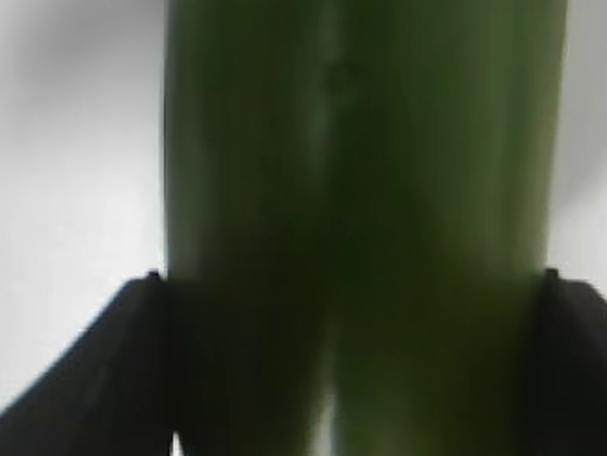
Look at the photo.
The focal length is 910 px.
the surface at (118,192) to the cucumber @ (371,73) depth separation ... 72 millimeters
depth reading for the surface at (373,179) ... 94 millimeters
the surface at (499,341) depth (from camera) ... 106 millimeters
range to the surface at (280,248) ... 99 millimeters
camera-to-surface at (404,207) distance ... 95 millimeters
